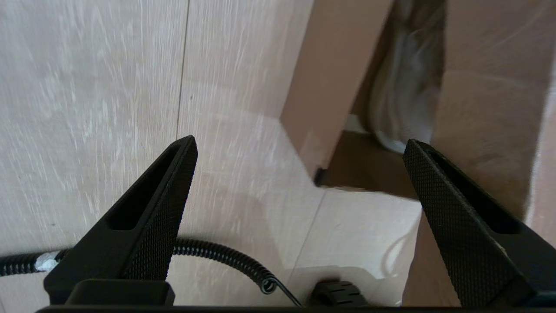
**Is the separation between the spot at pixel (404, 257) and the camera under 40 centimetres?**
no

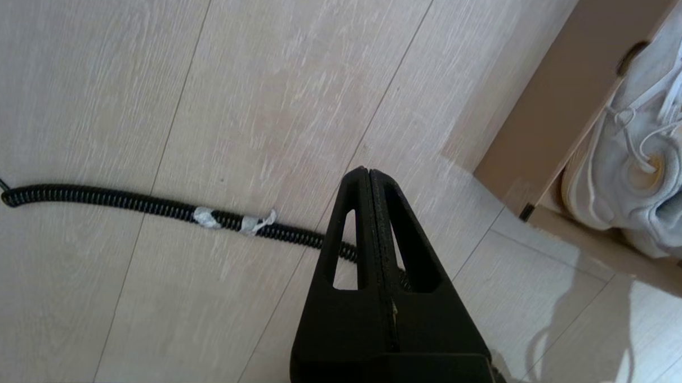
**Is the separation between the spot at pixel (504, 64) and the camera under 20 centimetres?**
no

